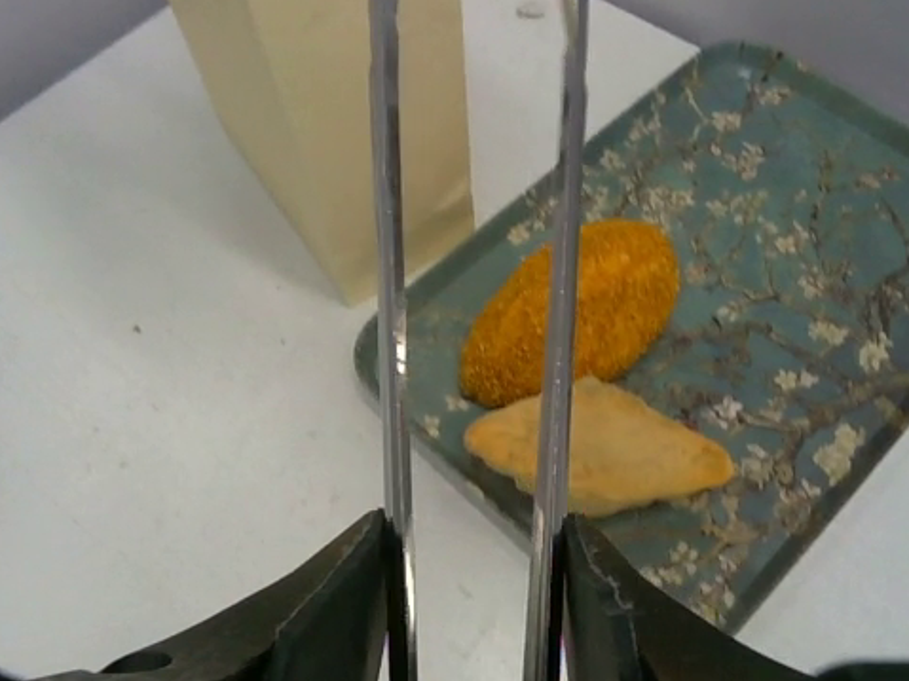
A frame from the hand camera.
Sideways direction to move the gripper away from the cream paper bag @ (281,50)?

Right

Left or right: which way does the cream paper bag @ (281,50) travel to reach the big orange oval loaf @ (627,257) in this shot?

Right

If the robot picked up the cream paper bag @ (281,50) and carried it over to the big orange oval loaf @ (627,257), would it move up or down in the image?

Down

